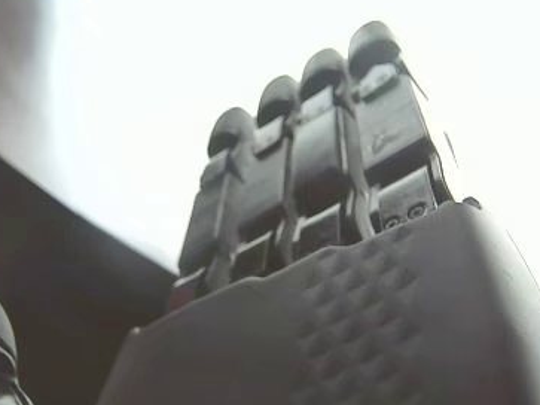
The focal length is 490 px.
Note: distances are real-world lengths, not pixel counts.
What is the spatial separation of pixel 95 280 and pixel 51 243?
3.21 inches

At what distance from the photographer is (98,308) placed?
0.716 meters

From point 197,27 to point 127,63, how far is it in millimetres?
72

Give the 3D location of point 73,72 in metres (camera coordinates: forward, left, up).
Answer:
(0.382, 0.159, 0.106)

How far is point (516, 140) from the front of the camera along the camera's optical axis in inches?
12.71

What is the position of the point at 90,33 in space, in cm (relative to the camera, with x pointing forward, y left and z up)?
(34.9, 13.3, 12.5)

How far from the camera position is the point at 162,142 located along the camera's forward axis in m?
0.418

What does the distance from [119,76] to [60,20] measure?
0.190 feet

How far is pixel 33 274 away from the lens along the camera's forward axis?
2.378ft

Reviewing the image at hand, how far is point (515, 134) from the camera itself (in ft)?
1.047

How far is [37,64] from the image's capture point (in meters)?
0.386

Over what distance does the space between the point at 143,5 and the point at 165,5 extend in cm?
1.7

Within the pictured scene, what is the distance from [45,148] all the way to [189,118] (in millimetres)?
178

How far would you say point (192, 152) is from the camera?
41.6 centimetres

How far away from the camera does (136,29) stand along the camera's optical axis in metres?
0.337

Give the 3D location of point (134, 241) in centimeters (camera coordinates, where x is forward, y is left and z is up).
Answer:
(55.9, 15.8, -4.6)

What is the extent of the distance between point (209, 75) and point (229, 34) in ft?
0.129

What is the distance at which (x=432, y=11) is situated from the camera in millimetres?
276
